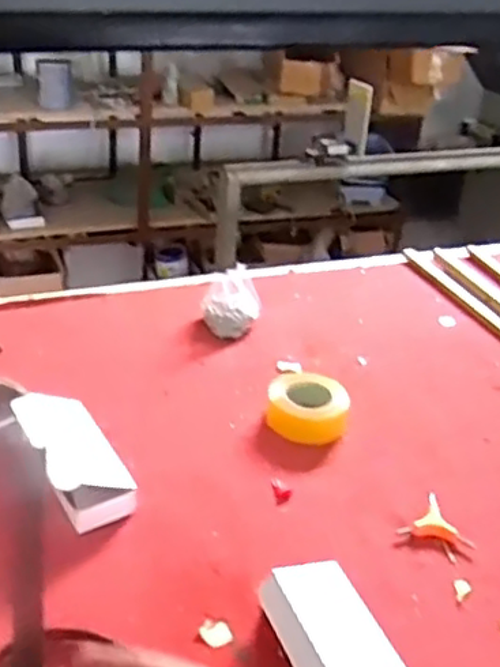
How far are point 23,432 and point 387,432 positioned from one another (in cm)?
59.9

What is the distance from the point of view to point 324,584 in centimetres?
93.8

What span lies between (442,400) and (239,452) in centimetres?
42.3

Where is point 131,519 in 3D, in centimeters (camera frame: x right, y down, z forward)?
(-16.7, 26.0, 108.1)

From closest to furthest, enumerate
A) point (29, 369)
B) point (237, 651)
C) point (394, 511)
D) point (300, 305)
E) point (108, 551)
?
point (237, 651) < point (108, 551) < point (394, 511) < point (29, 369) < point (300, 305)

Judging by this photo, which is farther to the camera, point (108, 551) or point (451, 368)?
point (451, 368)

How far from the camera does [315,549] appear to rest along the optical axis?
3.457 feet

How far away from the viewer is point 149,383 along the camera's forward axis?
4.380 feet

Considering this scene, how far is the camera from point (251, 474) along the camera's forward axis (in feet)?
3.888

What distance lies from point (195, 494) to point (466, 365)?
2.207ft

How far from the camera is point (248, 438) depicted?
1260 mm

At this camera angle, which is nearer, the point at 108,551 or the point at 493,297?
the point at 108,551

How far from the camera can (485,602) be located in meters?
1.015

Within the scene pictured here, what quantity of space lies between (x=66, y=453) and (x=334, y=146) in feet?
6.056

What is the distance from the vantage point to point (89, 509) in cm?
102.9

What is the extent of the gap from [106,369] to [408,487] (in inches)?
21.39

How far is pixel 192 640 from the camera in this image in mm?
911

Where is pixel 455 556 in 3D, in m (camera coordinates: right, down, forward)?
(0.278, 0.302, 1.082)

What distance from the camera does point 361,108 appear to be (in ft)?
8.259

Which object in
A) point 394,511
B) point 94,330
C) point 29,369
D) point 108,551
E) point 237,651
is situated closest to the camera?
point 237,651

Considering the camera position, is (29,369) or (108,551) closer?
(108,551)

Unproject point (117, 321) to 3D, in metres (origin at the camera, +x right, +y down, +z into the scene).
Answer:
(-0.264, -0.023, 1.520)

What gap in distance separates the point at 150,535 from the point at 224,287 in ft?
1.980
